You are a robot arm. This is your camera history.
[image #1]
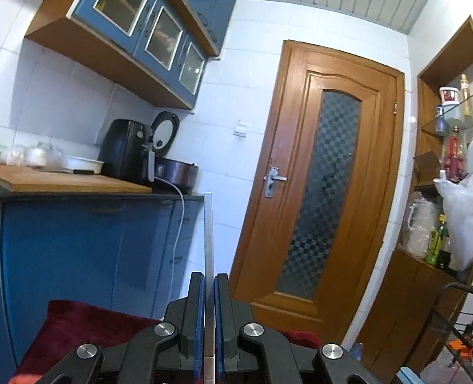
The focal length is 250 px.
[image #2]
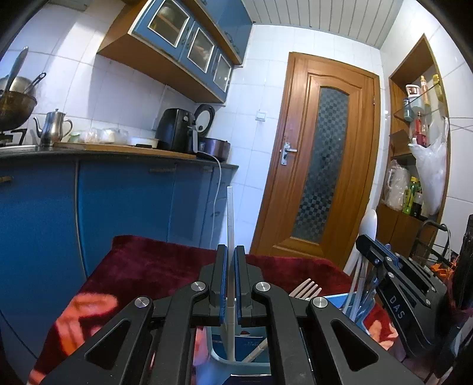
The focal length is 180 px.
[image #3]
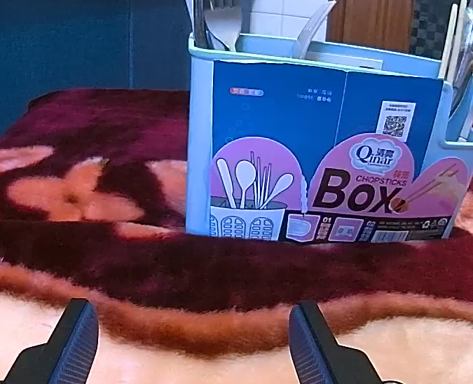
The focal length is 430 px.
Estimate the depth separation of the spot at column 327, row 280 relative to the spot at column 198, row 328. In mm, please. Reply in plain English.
By about 39 mm.
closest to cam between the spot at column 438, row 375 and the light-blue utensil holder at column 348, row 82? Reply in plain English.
The spot at column 438, row 375, it seems.
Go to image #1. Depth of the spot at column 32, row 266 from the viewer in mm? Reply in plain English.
Roughly 442 mm.
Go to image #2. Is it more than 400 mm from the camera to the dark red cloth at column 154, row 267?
No
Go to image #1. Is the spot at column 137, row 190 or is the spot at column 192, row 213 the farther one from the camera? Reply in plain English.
The spot at column 192, row 213 is further.
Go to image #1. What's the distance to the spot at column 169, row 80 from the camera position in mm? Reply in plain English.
Maybe 1217 mm.
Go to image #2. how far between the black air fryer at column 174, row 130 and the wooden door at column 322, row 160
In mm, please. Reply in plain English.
Close to 1087 mm.
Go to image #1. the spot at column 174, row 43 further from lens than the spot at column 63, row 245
Yes
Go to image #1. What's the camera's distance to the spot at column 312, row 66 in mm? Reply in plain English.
It's about 1451 mm away.
